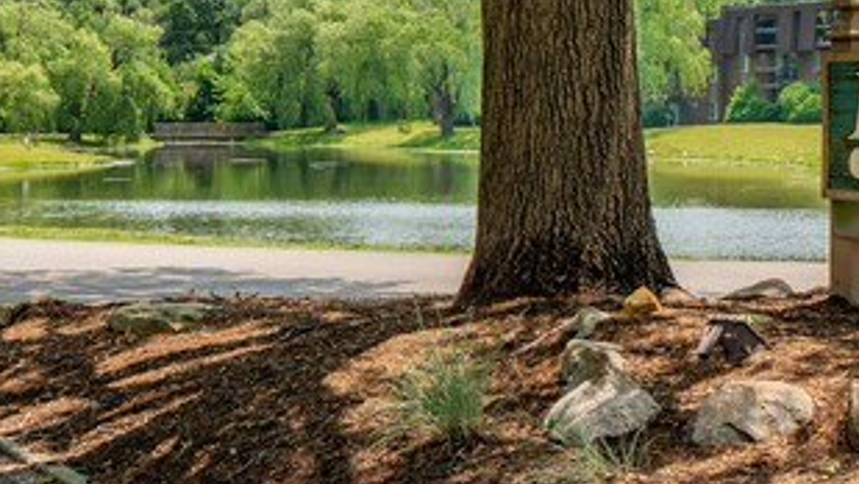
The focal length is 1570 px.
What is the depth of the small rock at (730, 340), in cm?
667.2
